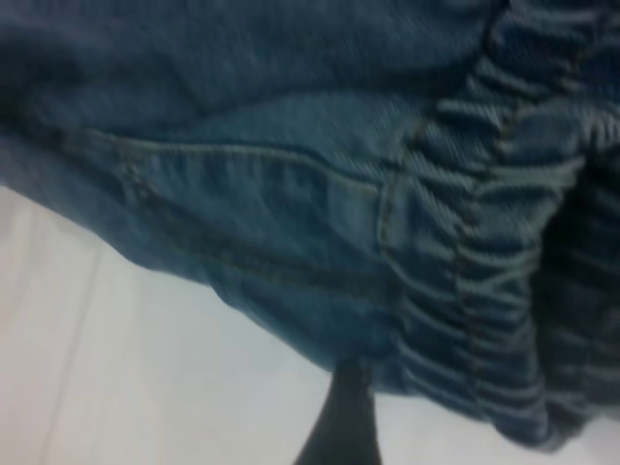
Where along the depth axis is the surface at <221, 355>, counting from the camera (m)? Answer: 0.283
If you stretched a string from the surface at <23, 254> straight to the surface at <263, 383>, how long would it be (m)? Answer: 0.211
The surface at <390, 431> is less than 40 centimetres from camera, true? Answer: Yep
